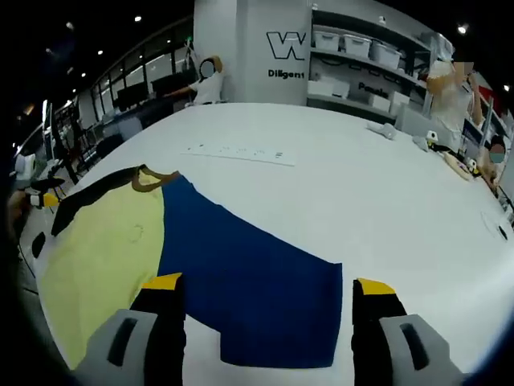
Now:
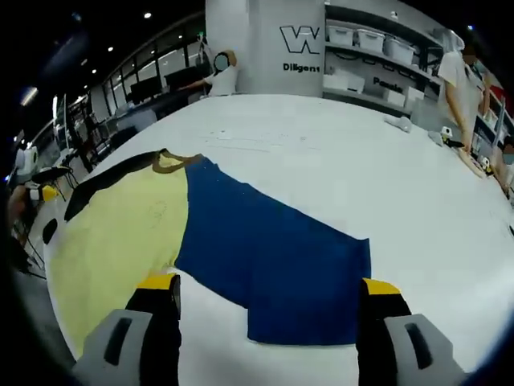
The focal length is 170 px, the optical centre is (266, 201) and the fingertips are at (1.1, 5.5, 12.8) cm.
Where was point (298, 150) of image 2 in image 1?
[278, 165]
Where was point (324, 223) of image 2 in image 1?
[299, 248]
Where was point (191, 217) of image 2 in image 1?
[167, 239]
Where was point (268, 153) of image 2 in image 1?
[248, 168]
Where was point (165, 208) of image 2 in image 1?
[143, 229]
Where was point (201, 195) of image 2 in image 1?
[178, 216]
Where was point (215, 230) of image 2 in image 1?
[190, 254]
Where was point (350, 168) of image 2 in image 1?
[329, 184]
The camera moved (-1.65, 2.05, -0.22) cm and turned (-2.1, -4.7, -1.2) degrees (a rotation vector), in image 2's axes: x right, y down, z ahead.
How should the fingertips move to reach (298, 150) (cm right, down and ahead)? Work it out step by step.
In image 1: (278, 165)
Lens distortion: small
Without the rotation = (278, 165) rotated by (2.1, 4.7, 1.2) degrees = (293, 158)
Parallax in y = 158 - 150 = 8 px, too small to triangulate
Depth ≈ 31.4 cm
Right of the camera ≈ 6.2 cm
Down from the camera ≈ -9.7 cm
From the fingertips = (right, down, depth) - fingertips = (6.2, -9.7, 31.4) - (1.1, 5.5, 12.8) = (5.1, -15.2, 18.6) cm
Between the fingers? no
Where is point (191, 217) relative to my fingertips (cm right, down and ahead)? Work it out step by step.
In image 1: (167, 239)
Lens distortion: too large to triangulate
Depth ≈ 20.1 cm
Right of the camera ≈ -9.5 cm
Down from the camera ≈ 2.1 cm
From the fingertips = (right, down, depth) - fingertips = (-9.5, 2.1, 20.1) - (1.1, 5.5, 12.8) = (-10.6, -3.4, 7.3) cm
Between the fingers? no
